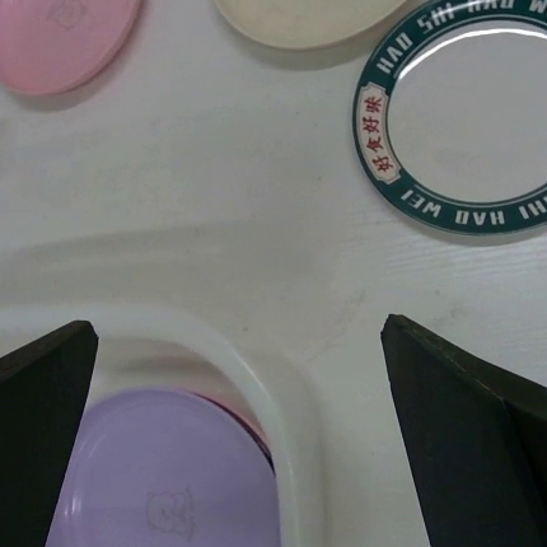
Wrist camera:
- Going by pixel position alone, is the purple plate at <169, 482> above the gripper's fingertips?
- No.
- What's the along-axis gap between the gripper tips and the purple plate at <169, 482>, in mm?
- About 39 mm.
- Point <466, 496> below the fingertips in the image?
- Yes.
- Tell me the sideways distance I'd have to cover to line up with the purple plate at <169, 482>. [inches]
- Close to 2.4 in to the left.
